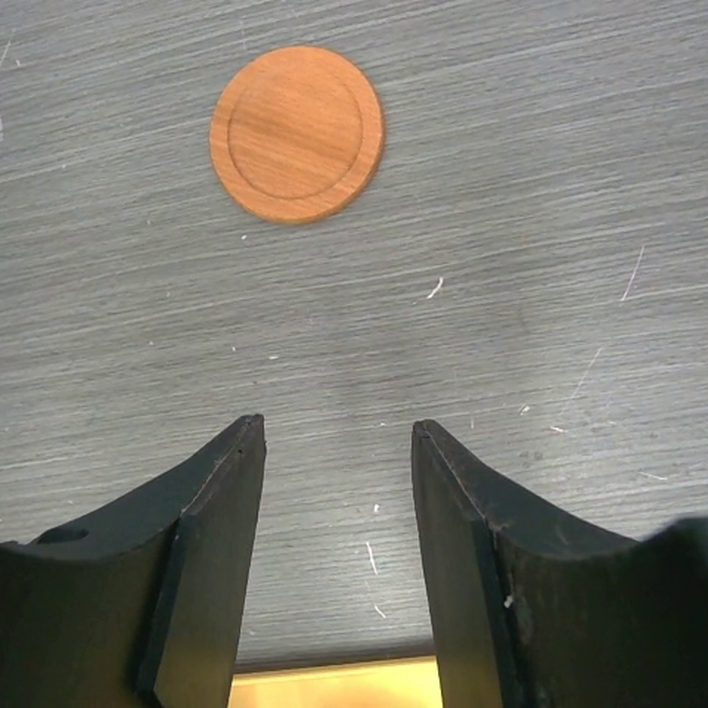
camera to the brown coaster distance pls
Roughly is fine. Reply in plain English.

The brown coaster is at a depth of 29 cm.

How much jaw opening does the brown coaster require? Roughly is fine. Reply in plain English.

Width-wise, the brown coaster comes in at 9 cm.

